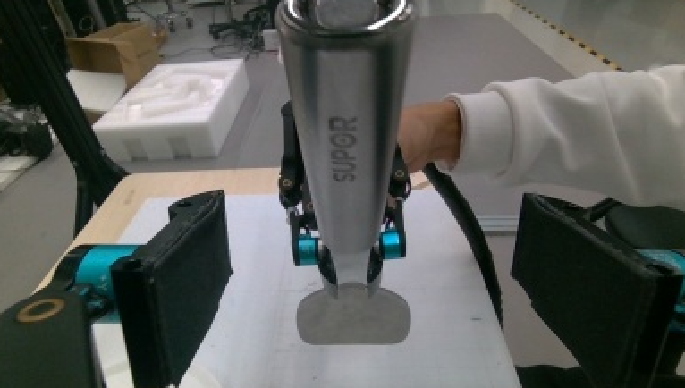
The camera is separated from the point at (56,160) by 2.03 meters.
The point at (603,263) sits 0.07 meters from the camera.
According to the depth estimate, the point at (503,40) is 3.24 meters from the camera.
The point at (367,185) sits 0.11 meters from the camera.
